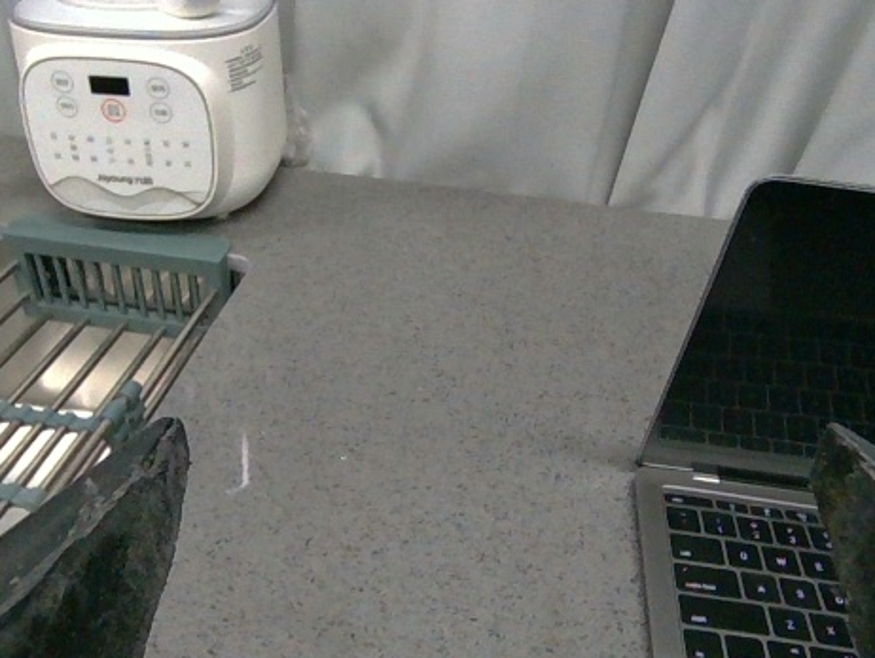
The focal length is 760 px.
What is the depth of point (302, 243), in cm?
64.9
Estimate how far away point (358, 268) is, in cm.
62.1
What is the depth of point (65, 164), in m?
0.600
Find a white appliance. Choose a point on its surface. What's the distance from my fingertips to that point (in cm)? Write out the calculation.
Where the fingertips would meet: pixel (500, 444), depth ≈ 10.2 cm
White appliance: pixel (152, 88), depth ≈ 56.2 cm
Ahead = object depth − fingertip depth = 56.2 − 10.2 = 46.0 cm
Right of the fingertips ≈ -21.3 cm
Down from the fingertips ≈ -18.2 cm
Total distance = √(ahead² + right² + down²) = √(46.0² + (-21.3)² + (-18.2)²) = 53.9 cm
